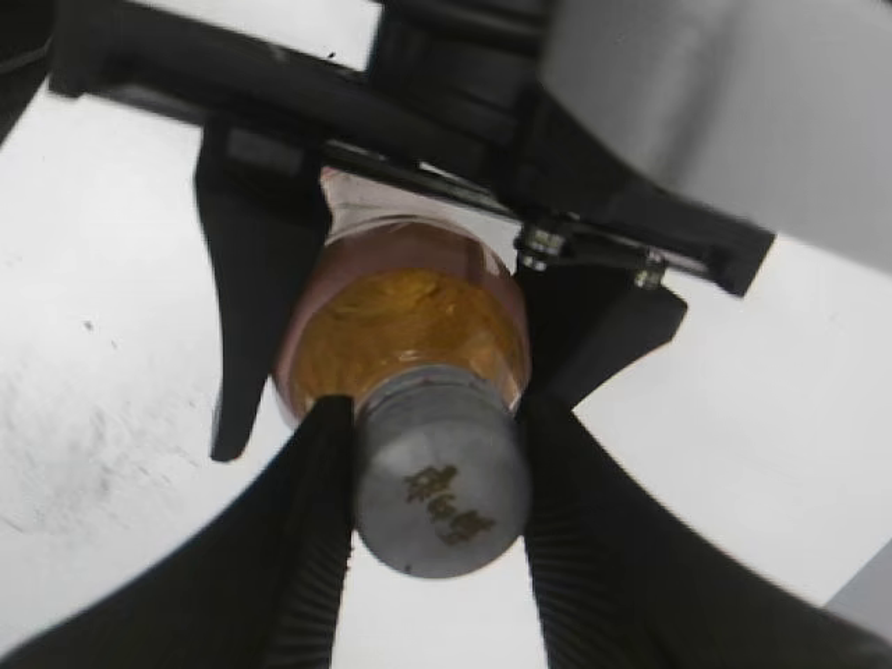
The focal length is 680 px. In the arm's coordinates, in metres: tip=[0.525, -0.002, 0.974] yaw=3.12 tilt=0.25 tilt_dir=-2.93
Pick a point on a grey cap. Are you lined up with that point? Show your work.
Grey cap: pixel (439, 488)
Where the gripper would land: (442, 452)
Offset right in the picture ≈ -0.006 m
Offset up in the picture ≈ 0.007 m, after correcting for the viewing angle (in raw pixels, the point is below the landing spot)
Picture right, in the arm's axes = (cos(yaw), sin(yaw)) = (cos(3.12), sin(3.12)) = (-1.000, 0.022)
Picture up, in the arm's axes = (-sin(yaw), cos(yaw)) = (-0.022, -1.000)
Move = offset right · picture right + offset up · picture up = -0.006 · (-1.000, 0.022) + 0.007 · (-0.022, -1.000) = (0.006, -0.007) m
Goal = tip + move = (0.525, -0.002) + (0.006, -0.007) = (0.531, -0.009) m
Length of the move = √(0.006² + (-0.007)²) = 0.009 m
Lined up (within 0.02 m)? 0.009 < 0.02, so yes
